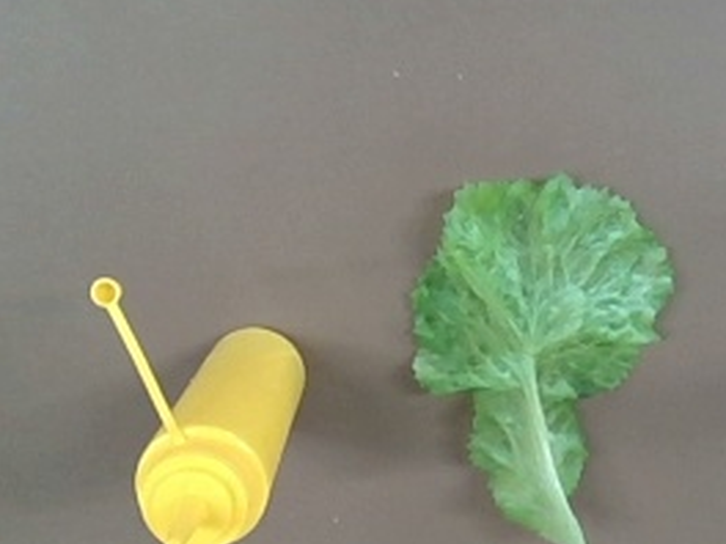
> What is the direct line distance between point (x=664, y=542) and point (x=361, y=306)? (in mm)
193
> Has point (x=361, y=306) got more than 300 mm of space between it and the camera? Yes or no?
Yes
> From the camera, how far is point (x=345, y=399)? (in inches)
20.2
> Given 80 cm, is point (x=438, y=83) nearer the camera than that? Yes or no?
Yes
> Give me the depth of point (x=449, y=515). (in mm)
523
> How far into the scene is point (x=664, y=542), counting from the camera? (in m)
0.520
